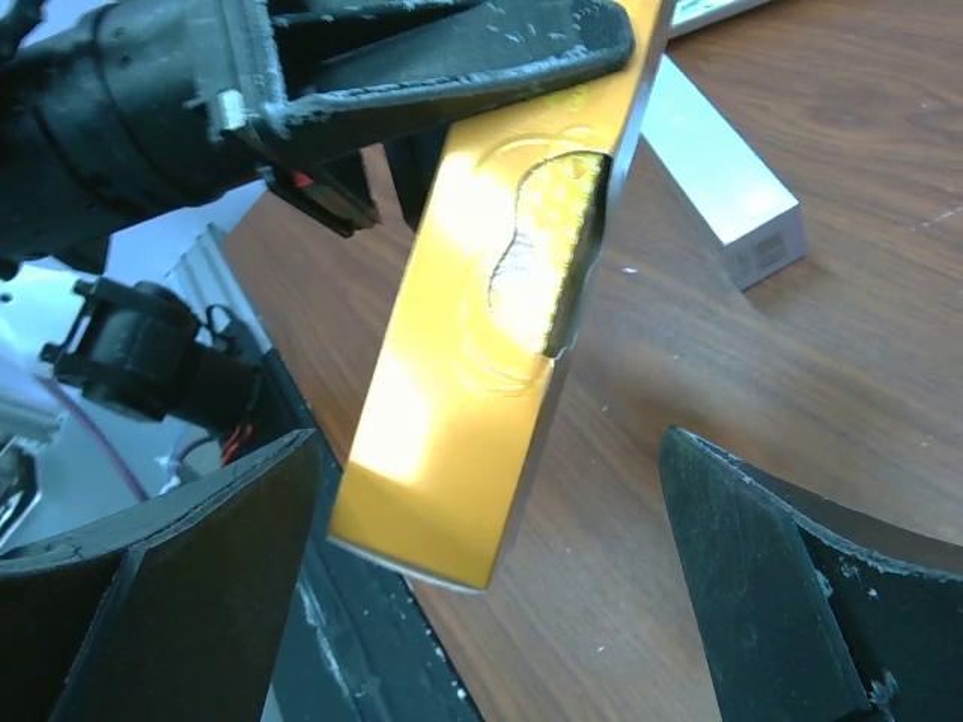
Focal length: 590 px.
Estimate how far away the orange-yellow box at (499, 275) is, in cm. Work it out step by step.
Real size ≈ 4.1 cm
Edges: (412, 248), (579, 300)
Size in the image = sqrt((579 - 412)^2 + (300 - 248)^2) = 175 px
Depth = focal length * real size / size in the image = 590 * 4.1 / 175 = 13.8 cm
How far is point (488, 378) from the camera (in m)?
0.13
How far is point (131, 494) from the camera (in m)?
0.55
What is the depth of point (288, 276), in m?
0.56
